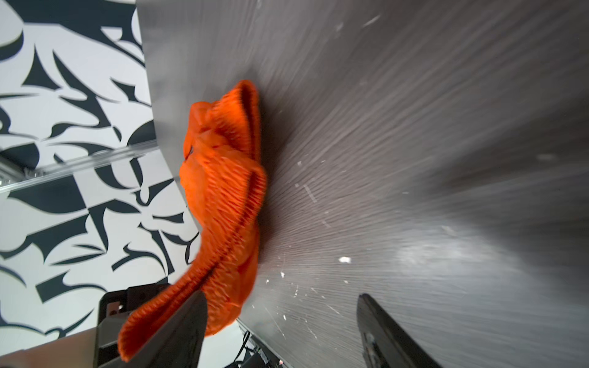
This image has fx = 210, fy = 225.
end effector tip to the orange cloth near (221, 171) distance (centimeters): 10.0
